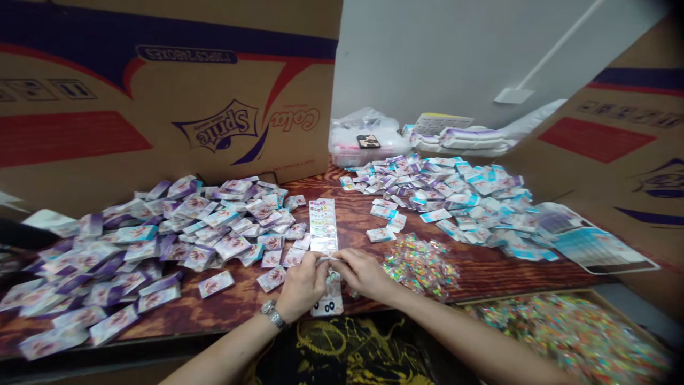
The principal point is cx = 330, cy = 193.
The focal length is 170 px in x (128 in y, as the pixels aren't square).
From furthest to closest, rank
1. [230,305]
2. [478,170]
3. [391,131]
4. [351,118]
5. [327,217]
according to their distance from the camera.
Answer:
[351,118], [391,131], [478,170], [327,217], [230,305]

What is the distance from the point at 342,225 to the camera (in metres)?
0.515

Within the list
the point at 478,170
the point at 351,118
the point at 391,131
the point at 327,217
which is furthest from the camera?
the point at 351,118

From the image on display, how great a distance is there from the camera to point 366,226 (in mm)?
519

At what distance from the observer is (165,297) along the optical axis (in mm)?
339

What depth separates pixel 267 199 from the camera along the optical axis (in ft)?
1.578

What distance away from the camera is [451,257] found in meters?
0.457

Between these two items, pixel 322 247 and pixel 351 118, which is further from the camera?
pixel 351 118

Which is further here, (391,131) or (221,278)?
(391,131)

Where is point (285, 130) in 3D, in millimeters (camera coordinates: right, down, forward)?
(-126, -233, 466)

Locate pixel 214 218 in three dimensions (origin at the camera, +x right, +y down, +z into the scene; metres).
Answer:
(-0.257, 0.075, 0.369)

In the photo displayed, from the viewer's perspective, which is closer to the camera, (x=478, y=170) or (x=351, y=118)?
(x=478, y=170)

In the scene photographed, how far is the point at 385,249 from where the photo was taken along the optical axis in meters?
0.461

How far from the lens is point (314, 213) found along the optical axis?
1.673ft

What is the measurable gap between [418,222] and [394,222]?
0.092m

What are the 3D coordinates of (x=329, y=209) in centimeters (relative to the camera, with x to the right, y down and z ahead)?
(-0.5, 6.7, 53.3)

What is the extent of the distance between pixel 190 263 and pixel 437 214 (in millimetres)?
694

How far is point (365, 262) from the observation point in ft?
0.922

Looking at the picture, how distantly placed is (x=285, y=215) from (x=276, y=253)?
0.130m

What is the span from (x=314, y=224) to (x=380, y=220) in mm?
214

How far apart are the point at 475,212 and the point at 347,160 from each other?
512mm

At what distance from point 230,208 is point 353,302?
0.390 meters

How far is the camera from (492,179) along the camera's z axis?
552mm
